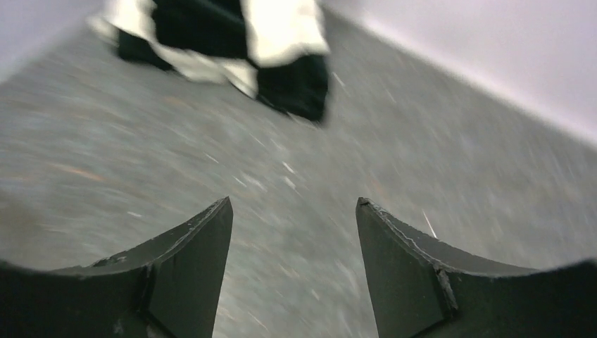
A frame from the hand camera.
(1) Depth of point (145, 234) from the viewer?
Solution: It's 40.6 centimeters away.
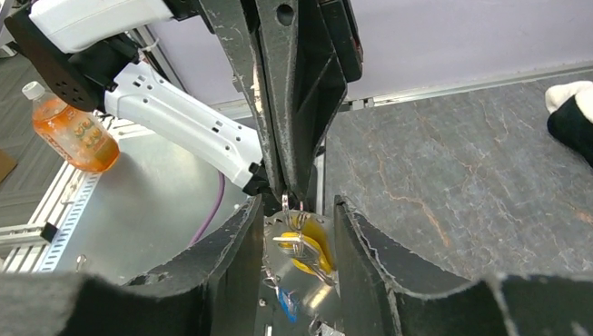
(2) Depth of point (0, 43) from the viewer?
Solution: It's 46.7 centimeters away.
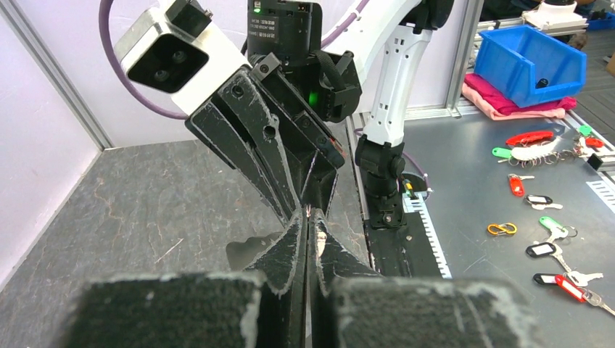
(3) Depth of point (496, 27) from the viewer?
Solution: It's 113.5 centimeters away.
